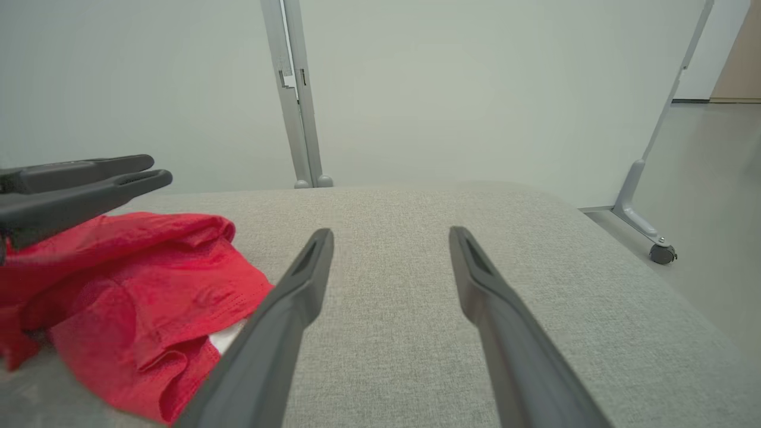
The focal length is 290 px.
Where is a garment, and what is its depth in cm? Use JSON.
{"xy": [149, 268], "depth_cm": 22.1}
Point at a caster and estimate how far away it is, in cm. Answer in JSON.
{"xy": [662, 255], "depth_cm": 84.0}
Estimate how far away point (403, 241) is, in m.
0.312
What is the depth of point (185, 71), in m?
0.602
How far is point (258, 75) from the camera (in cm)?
62.1
